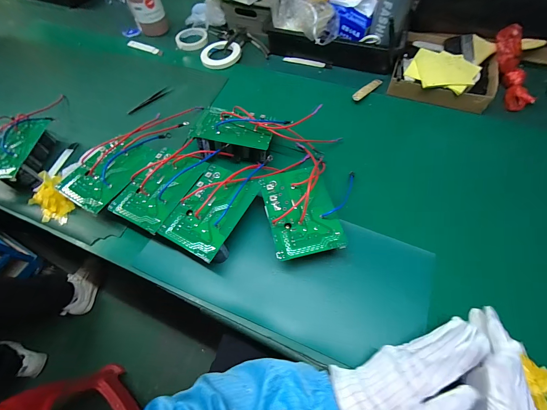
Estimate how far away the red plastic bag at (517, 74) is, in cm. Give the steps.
Opposite edges: (506, 26), (522, 110)
Physical span parallel to the image plane ≈ 19.8 cm
Span in the image = √((522 - 506)² + (110 - 26)²) = 86 px
Focal length ≈ 260 px
Distance = focal length · physical span / span in the image = 260 · 19.8 / 86 = 59.9 cm
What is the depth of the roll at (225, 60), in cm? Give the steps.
Opposite edges: (200, 55), (241, 55)
Physical span parallel to the image plane ≈ 12.0 cm
Span in the image = 241 - 200 = 41 px
Distance = focal length · physical span / span in the image = 260 · 12.0 / 41 = 76.1 cm
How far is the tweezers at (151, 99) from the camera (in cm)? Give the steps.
Opposite edges: (127, 114), (169, 89)
Physical span parallel to the image plane ≈ 12.7 cm
Span in the image = √((169 - 127)² + (114 - 89)²) = 49 px
Distance = focal length · physical span / span in the image = 260 · 12.7 / 49 = 67.4 cm
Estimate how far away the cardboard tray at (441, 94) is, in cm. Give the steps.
Opposite edges: (395, 63), (498, 85)
Physical span parallel to the image plane ≈ 26.1 cm
Span in the image = √((498 - 395)² + (85 - 63)²) = 105 px
Distance = focal length · physical span / span in the image = 260 · 26.1 / 105 = 64.6 cm
